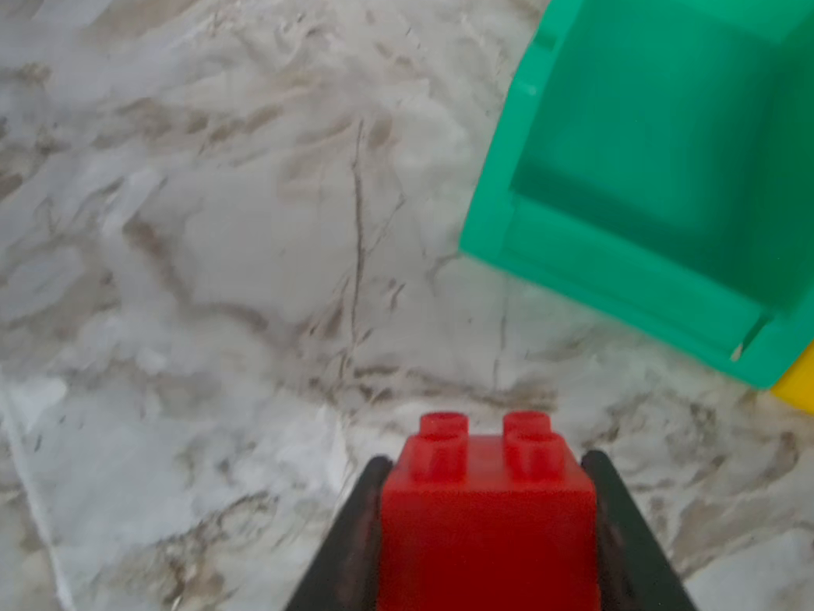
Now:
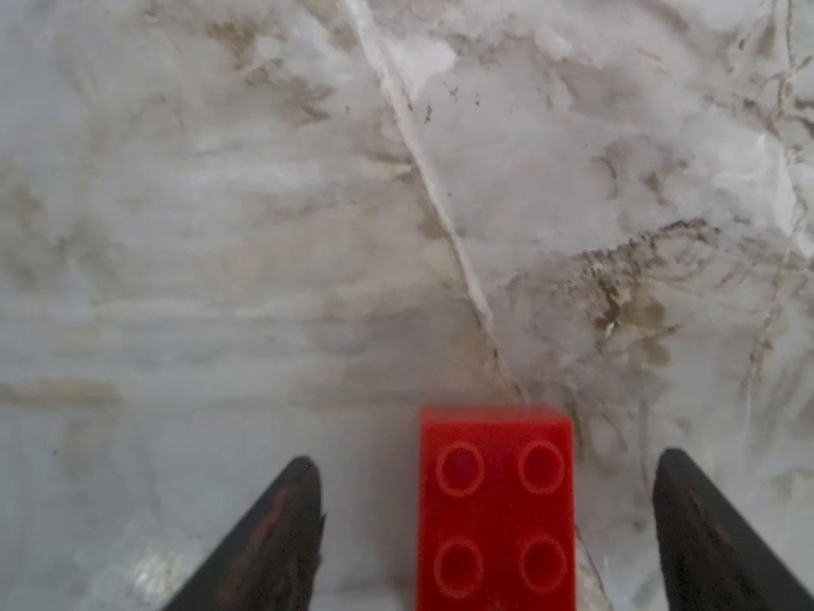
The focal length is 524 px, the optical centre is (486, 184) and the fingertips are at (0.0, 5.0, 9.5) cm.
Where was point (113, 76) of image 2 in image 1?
out of view
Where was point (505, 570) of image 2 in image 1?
out of view
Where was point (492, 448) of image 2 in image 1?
out of view
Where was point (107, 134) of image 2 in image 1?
out of view
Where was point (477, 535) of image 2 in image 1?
out of view
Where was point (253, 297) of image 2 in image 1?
out of view
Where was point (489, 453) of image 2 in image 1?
out of view
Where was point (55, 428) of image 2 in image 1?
out of view
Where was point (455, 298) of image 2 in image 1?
[45, 600]
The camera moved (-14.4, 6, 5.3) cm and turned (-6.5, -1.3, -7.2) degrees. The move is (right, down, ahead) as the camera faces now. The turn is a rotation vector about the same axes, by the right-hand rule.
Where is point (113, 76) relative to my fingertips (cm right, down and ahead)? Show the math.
Match in image 1: out of view, so can't triangulate
Depth ≈ 13.1 cm
Right of the camera ≈ -9.3 cm
Down from the camera ≈ -2.5 cm
Offset = (right, down, depth) - fingertips = (-9.3, -2.5, 13.1) - (0.0, 5.0, 9.5) = (-9.3, -7.5, 3.6) cm
Would closing now pinch that exact spot? no
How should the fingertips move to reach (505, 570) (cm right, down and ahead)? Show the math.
Match in image 1: out of view, so can't triangulate
Depth ≈ 10.2 cm
Right of the camera ≈ 0.4 cm
Down from the camera ≈ 7.0 cm
Offset = (right, down, depth) - fingertips = (0.4, 7.0, 10.2) - (0.0, 5.0, 9.5) = (0.4, 2.0, 0.7) cm
Would closing now pinch that exact spot? no
